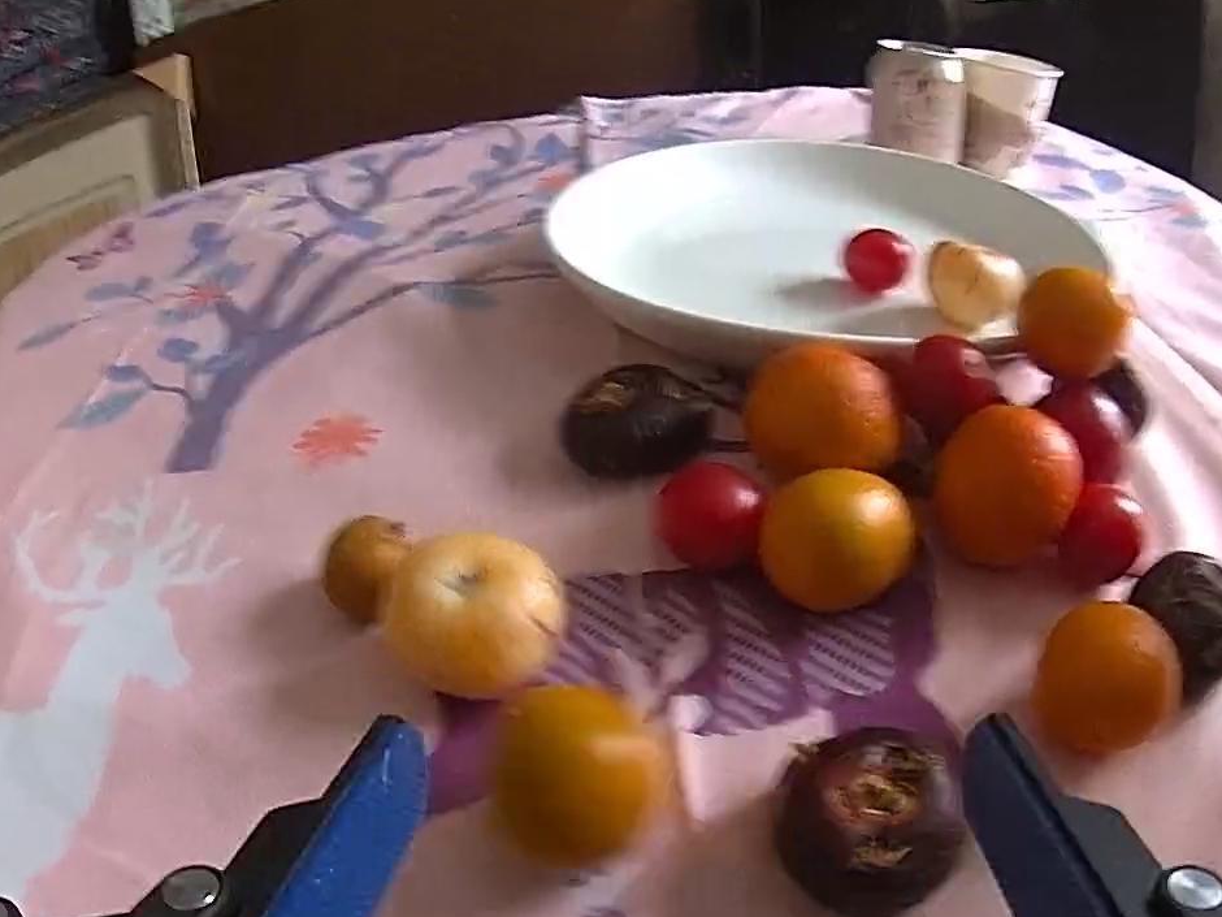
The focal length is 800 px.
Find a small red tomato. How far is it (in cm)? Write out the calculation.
Pixel: (707, 510)
Edge pixels: (698, 567), (717, 462)
Apparent span = √((717 - 698)² + (567 - 462)²) = 107 px
Actual span ≈ 2.8 cm
Distance = focal length · actual span / apparent span = 800 · 2.8 / 107 = 20.9 cm
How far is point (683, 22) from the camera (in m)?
1.050
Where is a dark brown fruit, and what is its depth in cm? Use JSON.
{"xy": [867, 803], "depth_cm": 14.3}
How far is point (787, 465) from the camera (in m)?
0.223
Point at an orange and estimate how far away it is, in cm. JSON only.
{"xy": [1012, 463], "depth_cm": 19.6}
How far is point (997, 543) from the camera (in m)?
0.201
